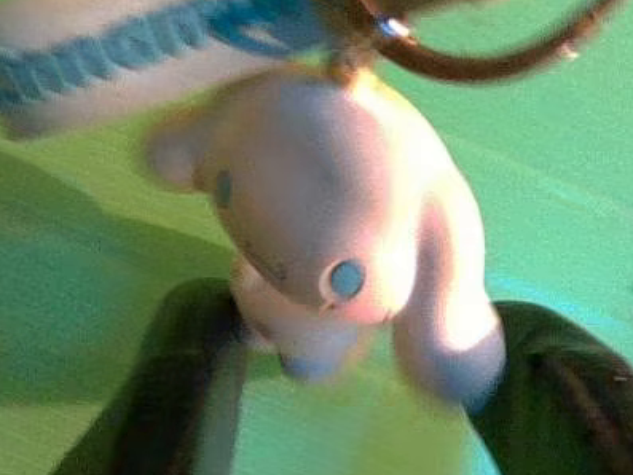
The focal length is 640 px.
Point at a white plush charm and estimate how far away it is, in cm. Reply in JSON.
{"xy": [346, 208], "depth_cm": 7.3}
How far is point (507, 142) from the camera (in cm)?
14.7
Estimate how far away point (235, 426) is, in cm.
8.8
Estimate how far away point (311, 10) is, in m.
0.062
